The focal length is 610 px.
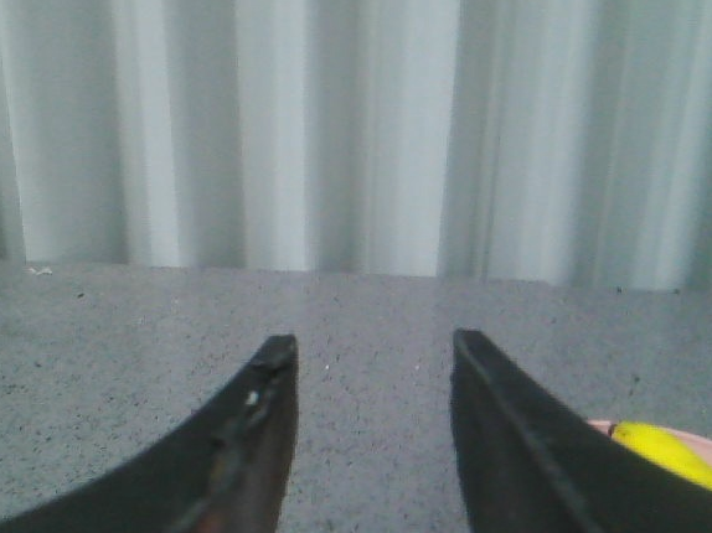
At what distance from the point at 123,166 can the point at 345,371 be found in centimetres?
36.4

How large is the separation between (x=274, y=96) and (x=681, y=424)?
0.477 meters

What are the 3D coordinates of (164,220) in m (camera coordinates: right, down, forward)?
(-0.215, -0.053, 0.691)

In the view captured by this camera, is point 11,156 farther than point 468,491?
Yes

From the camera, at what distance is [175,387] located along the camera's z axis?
47.1cm

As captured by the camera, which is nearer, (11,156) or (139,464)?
(139,464)

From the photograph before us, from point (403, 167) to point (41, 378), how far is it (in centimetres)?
39.5

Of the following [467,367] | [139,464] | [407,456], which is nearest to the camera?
[139,464]

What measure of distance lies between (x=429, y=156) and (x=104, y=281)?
37.0 centimetres

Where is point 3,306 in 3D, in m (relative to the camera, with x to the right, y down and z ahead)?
(-0.335, 0.037, 0.598)

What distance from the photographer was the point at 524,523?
0.092m

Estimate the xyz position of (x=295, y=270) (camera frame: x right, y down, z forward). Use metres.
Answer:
(-0.069, 0.005, 0.705)

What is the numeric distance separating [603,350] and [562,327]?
48mm

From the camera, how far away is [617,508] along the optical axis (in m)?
0.062

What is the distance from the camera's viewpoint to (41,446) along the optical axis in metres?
0.406

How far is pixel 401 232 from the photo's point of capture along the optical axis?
69.2 cm

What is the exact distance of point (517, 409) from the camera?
0.092 metres

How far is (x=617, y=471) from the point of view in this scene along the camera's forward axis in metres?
0.068

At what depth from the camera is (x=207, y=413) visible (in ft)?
0.284

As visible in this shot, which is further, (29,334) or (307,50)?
(307,50)

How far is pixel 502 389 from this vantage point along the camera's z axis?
0.321 feet

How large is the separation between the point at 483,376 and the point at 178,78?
23.78 inches

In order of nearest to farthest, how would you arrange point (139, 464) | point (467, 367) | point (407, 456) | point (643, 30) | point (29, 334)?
point (139, 464)
point (467, 367)
point (407, 456)
point (29, 334)
point (643, 30)
